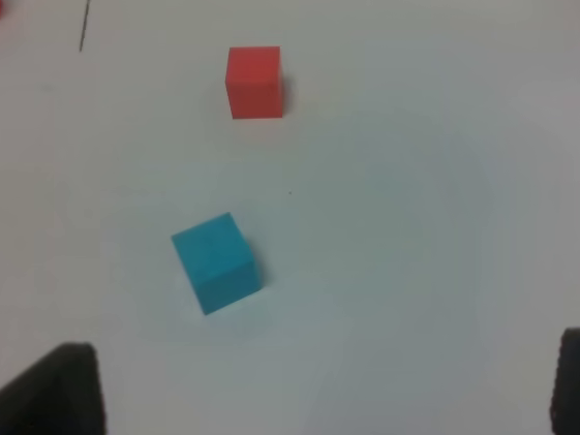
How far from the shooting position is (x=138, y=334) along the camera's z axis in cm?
39.3

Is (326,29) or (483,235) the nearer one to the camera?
(483,235)

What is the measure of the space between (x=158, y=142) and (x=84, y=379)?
40.6 cm

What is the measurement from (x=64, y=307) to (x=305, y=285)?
154 mm

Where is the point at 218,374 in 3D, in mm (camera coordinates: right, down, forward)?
(-42, 92, 373)

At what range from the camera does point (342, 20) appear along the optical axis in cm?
58.6

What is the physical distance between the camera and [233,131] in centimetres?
50.1

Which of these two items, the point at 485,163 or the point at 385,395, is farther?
the point at 485,163

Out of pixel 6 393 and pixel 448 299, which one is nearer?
pixel 6 393

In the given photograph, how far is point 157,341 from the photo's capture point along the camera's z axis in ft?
1.274

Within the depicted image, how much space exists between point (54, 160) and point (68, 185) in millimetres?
31

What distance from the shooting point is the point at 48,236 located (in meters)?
0.444

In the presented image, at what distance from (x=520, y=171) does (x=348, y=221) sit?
134 mm

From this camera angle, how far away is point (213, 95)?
529mm

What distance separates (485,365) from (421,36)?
31.7 cm

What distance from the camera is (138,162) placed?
0.484m

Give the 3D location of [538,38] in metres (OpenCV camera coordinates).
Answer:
(0.218, -0.157, 0.554)

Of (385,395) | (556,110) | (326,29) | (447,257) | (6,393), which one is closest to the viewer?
(6,393)

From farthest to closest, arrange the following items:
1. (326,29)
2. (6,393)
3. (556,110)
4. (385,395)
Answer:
(326,29) > (556,110) > (385,395) > (6,393)

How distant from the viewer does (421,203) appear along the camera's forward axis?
44.6cm

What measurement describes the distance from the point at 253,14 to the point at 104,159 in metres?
0.213

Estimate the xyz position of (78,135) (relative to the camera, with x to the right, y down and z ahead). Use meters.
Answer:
(-0.168, -0.065, 0.506)

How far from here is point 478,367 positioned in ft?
1.206
